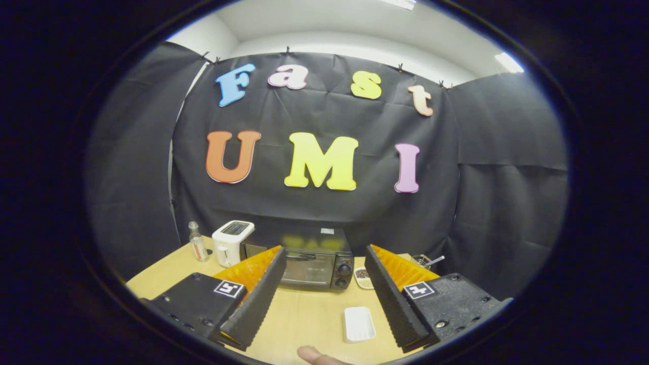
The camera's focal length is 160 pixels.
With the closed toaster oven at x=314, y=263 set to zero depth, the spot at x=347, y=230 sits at 0.377 m.
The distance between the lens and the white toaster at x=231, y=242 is 0.442 m.
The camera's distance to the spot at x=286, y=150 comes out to 0.759 m.
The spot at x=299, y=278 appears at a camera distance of 0.420 m.
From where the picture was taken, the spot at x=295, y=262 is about 0.411 m away.
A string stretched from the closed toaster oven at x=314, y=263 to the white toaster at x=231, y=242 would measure 0.291 m.
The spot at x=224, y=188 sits 0.707 m from the camera.
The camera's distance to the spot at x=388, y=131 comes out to 0.804 m.
